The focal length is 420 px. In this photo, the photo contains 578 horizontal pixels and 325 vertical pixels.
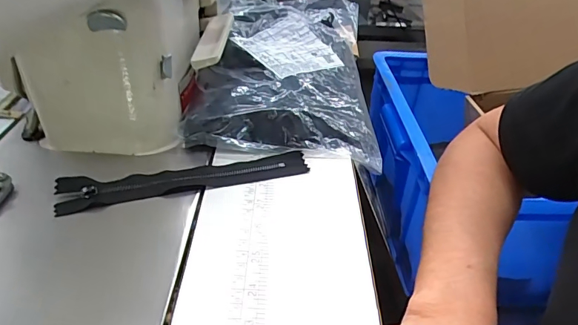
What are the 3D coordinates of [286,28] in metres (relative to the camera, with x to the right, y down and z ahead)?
(-0.003, -0.147, 0.466)

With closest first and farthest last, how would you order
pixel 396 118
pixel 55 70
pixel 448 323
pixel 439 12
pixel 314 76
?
pixel 448 323 → pixel 55 70 → pixel 314 76 → pixel 396 118 → pixel 439 12

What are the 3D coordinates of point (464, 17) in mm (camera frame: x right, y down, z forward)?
(321, -264, 771)

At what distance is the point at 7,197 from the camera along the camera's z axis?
0.31m

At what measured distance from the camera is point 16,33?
287mm

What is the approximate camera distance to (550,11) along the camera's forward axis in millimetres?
835

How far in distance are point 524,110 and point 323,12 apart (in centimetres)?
33.9

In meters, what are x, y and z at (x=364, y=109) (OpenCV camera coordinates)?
(0.075, -0.052, 0.416)

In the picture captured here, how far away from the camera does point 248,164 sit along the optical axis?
1.160 ft

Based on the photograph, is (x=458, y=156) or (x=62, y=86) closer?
(x=62, y=86)

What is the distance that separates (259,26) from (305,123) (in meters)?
0.17

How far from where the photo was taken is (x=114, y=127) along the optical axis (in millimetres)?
339

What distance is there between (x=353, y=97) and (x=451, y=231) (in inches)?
7.07

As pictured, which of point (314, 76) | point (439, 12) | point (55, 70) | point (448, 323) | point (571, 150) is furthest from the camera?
point (439, 12)

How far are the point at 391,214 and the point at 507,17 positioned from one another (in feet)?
1.62

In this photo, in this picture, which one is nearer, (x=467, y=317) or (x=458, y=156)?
(x=467, y=317)

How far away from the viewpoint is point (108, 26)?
0.28 meters

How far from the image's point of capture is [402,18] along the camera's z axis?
8.936 ft

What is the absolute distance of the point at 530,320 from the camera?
0.56 metres

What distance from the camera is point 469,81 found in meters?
0.89

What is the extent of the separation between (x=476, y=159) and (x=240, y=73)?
22.1cm

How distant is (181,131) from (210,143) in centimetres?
2.6

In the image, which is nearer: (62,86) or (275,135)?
(62,86)
